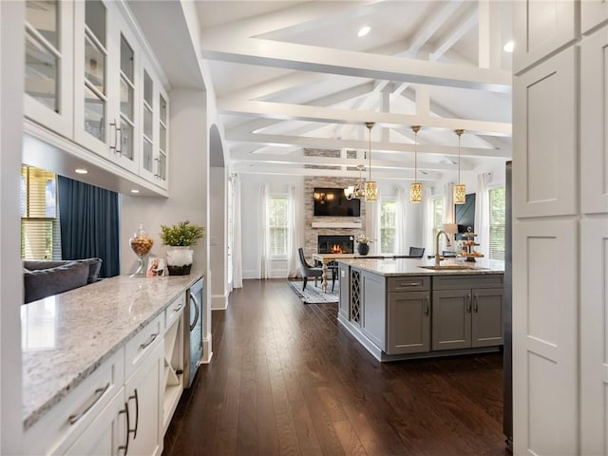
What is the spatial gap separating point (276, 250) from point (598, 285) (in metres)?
7.74

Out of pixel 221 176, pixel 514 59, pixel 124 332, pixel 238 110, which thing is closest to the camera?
pixel 124 332

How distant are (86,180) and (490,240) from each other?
25.7 feet

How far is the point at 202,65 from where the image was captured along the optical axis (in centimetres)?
269

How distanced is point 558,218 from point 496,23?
2.79 meters

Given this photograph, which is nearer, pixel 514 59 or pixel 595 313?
pixel 595 313

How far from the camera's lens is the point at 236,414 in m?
2.15

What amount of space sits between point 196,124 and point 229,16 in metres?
0.96

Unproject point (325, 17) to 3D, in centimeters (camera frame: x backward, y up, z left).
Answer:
(-270, 183, -19)

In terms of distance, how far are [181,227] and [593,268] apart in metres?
2.69

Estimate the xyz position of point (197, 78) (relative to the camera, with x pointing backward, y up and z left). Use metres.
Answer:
(-2.71, 1.31, 0.93)

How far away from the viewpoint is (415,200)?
193 inches

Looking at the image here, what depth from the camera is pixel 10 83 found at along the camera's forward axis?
0.57 m

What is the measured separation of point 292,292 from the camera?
21.6ft

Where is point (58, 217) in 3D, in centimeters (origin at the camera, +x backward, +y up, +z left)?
(-575, 20, 456)

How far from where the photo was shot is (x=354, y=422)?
208 cm

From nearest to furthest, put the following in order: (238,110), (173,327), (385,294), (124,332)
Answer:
(124,332), (173,327), (385,294), (238,110)

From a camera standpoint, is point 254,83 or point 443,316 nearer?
point 443,316

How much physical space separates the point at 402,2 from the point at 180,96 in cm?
266

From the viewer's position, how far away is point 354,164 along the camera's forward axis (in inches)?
278

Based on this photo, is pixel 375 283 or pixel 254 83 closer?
pixel 375 283

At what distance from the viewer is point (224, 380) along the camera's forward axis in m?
2.65

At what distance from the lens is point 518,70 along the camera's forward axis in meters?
1.62
